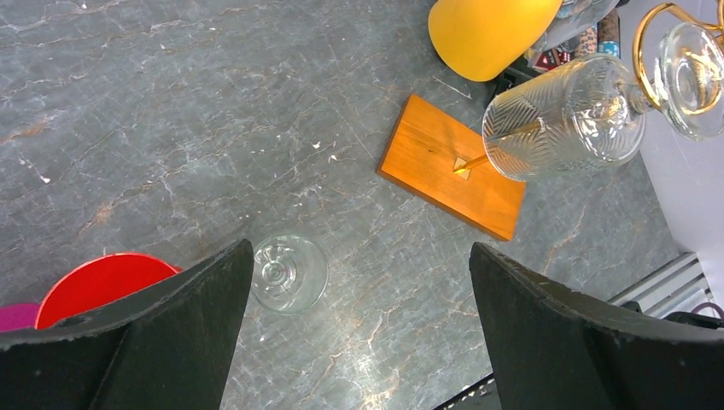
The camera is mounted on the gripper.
> In this picture, how far from the camera is the point at (x=675, y=307)? No need to be exact.
0.64 m
> the point at (x=604, y=64) or the point at (x=185, y=230) nearer to camera
the point at (x=604, y=64)
> For this image, determine the depth of the point at (x=399, y=394). No need to be exact.
0.43 m
> I need to know if the point at (x=161, y=103) is closer than 0.8 m to the camera.
yes
> Work out how far the point at (x=45, y=79) is from the camera's viewpoint. No need to be exact.
0.36 m
